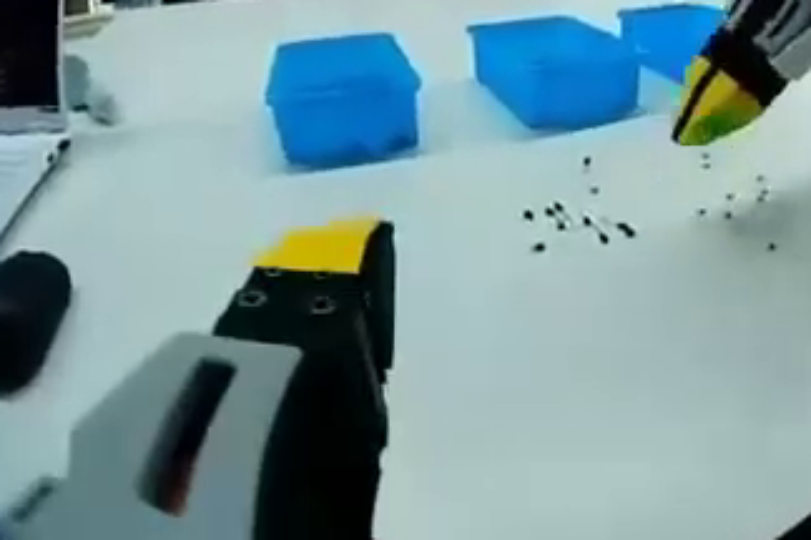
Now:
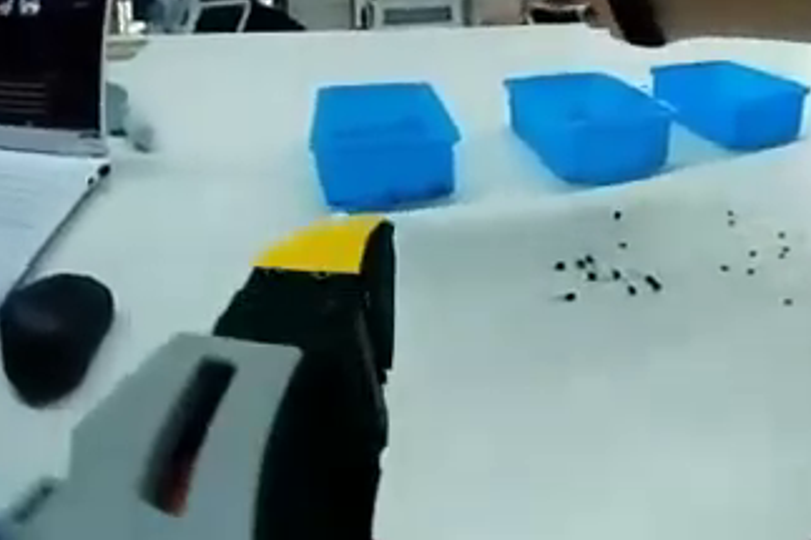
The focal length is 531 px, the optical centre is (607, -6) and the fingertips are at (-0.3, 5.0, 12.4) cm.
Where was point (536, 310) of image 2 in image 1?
[505, 263]
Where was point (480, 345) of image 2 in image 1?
[447, 303]
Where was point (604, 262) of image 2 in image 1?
[573, 210]
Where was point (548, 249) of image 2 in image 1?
[515, 198]
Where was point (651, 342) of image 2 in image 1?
[628, 297]
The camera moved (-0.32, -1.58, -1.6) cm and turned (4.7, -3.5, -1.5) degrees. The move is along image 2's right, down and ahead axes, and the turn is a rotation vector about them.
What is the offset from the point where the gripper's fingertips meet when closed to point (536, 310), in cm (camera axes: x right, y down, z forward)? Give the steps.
Same point in image 1: (505, 263)
Lens distortion: too large to triangulate
Depth by eye ~ 25.7 cm
Right of the camera ~ -4.0 cm
Down from the camera ~ 17.6 cm
From the fingertips = (right, down, depth) - fingertips = (-4.0, 17.6, 25.7) - (-0.3, 5.0, 12.4) = (-3.7, 12.6, 13.3) cm
Would the fingertips close on that exact spot? no
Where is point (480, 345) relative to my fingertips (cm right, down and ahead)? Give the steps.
Same point in image 1: (447, 303)
Lens distortion: too large to triangulate
Depth by eye ~ 22.2 cm
Right of the camera ~ -6.5 cm
Down from the camera ~ 17.8 cm
From the fingertips = (right, down, depth) - fingertips = (-6.5, 17.8, 22.2) - (-0.3, 5.0, 12.4) = (-6.2, 12.8, 9.8) cm
Would the fingertips close on that exact spot? no
